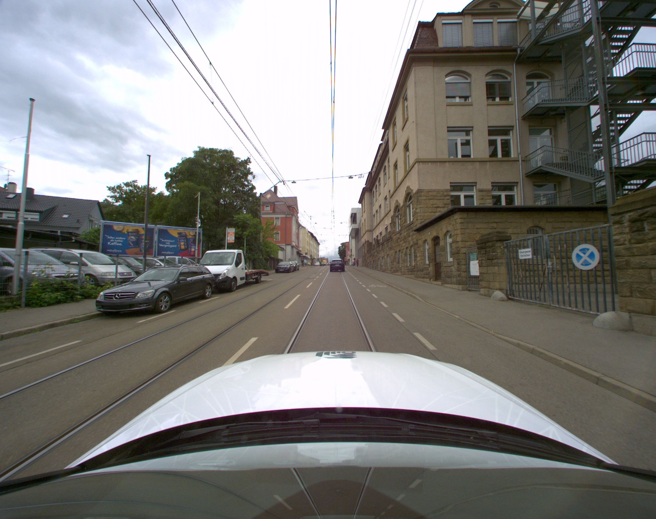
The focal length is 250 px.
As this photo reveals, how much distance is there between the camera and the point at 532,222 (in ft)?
36.3

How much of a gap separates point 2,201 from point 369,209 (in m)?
47.6

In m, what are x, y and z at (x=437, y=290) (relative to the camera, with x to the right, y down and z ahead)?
(4.75, 1.46, 11.07)

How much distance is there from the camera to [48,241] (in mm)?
19531

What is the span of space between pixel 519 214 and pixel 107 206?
53.7 m

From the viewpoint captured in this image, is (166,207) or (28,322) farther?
(166,207)

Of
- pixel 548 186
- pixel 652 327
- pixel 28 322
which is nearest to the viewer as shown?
pixel 652 327

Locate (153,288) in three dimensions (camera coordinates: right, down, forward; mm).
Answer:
(-5452, 918, 7472)

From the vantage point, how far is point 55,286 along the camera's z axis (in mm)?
8242

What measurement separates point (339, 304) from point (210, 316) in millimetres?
4031

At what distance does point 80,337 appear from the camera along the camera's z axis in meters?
5.31

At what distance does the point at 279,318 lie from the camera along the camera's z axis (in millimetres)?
6638

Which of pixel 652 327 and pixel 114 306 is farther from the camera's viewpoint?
pixel 114 306

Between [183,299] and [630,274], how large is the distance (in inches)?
473

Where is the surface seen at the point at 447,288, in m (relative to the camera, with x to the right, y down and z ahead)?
(5.42, 1.42, 11.54)

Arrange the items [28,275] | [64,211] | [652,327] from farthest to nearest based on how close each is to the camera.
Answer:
1. [64,211]
2. [28,275]
3. [652,327]

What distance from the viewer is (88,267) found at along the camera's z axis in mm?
9273

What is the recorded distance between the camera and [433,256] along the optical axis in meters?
13.9

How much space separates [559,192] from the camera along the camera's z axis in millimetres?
15302

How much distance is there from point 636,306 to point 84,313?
13.2 meters

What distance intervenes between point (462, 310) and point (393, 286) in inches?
258

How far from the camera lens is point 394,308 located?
7796 millimetres
